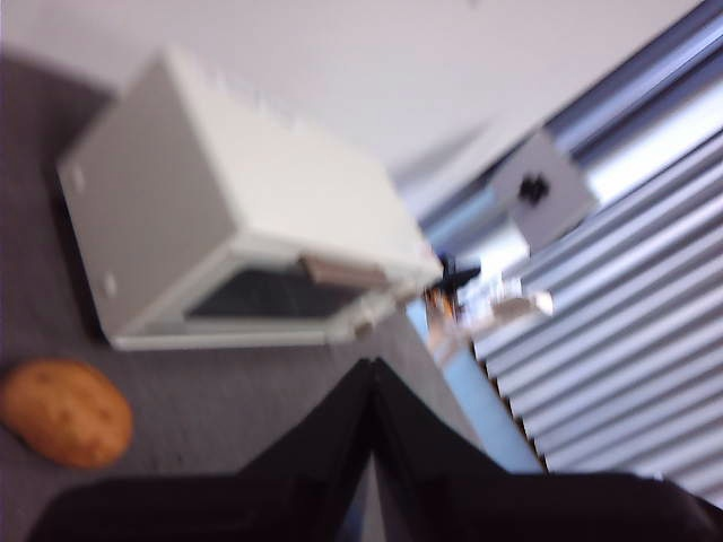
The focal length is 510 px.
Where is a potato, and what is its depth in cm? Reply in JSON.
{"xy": [64, 412], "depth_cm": 35.4}
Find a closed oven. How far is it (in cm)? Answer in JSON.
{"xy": [237, 243], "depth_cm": 37.2}
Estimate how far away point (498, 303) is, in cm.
190.4
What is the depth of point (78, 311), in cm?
47.2
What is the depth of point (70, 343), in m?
0.446
